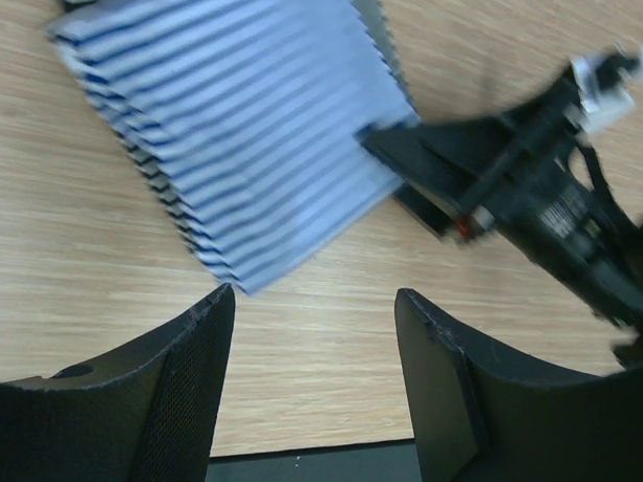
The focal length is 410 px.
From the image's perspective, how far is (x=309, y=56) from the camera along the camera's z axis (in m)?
0.238

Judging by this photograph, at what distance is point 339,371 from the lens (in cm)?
33.7

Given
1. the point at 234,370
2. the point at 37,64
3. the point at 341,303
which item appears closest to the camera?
the point at 37,64

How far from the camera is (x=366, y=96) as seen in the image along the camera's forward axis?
0.847ft

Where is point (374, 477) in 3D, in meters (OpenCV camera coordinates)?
(0.047, 0.210, 0.360)

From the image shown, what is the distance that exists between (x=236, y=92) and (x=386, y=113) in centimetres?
9.8

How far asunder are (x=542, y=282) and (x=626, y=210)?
0.142 m

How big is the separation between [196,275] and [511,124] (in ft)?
0.730

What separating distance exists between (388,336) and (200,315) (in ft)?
0.864

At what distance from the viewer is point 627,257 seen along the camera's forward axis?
0.738 ft

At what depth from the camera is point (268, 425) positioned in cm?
31.9

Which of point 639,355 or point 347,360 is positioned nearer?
point 639,355

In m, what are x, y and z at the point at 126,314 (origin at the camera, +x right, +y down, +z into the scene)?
(-0.129, 0.049, 0.271)

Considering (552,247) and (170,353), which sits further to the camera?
(552,247)

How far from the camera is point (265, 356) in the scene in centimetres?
31.2

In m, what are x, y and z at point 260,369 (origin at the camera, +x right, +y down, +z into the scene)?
(-0.046, 0.097, 0.311)

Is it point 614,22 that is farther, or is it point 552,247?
point 614,22

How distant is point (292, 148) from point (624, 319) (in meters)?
0.226

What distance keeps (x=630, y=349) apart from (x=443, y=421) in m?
0.233

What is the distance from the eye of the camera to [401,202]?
0.316 meters

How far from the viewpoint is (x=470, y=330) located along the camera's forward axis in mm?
101

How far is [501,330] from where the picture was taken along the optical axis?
0.400 m

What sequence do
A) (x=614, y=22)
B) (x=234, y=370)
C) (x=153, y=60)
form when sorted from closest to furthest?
(x=153, y=60), (x=234, y=370), (x=614, y=22)
